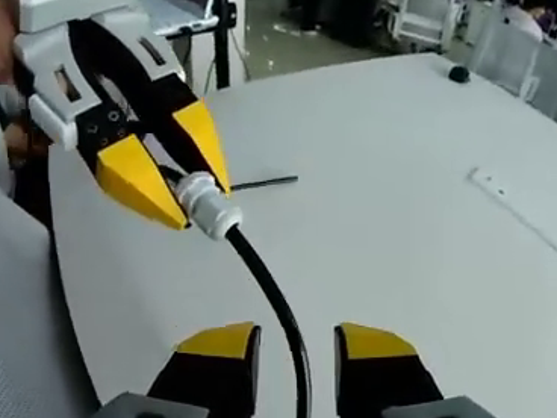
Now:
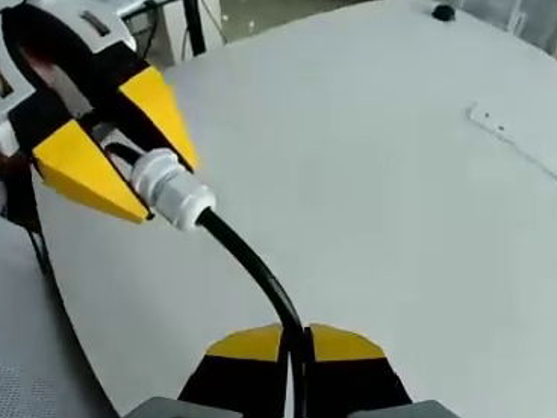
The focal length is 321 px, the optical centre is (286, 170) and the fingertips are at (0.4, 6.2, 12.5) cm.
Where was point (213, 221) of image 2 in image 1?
[237, 237]
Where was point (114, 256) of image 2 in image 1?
[117, 251]
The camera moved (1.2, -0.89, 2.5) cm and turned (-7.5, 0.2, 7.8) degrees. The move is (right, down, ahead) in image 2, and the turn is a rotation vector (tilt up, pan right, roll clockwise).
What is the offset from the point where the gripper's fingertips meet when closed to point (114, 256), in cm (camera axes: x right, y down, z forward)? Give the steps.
In image 1: (117, 251)
Lens distortion: too large to triangulate
Depth by eye ~ 28.4 cm
Right of the camera ~ -17.5 cm
Down from the camera ~ 8.7 cm
Offset = (right, down, depth) - fingertips = (-17.5, 8.7, 28.4) - (0.4, 6.2, 12.5) = (-17.9, 2.5, 15.9) cm
If I closed now, would that point be between the fingertips? no
